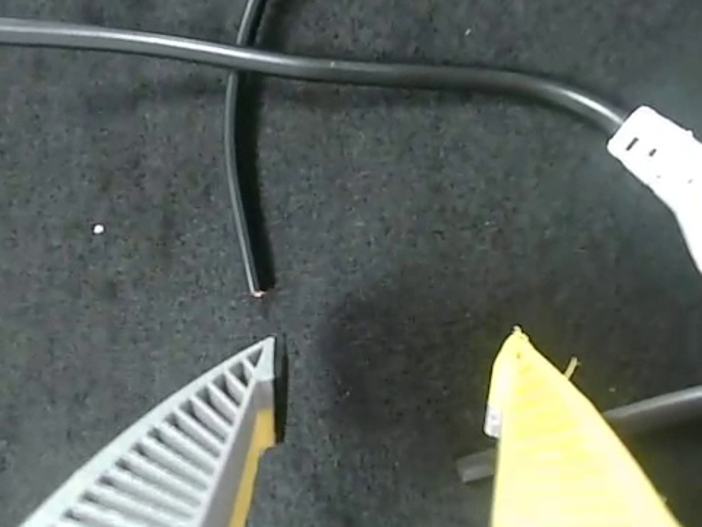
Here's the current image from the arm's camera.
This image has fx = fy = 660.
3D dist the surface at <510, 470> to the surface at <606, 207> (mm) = 54
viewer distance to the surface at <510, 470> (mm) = 93
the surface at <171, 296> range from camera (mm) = 142
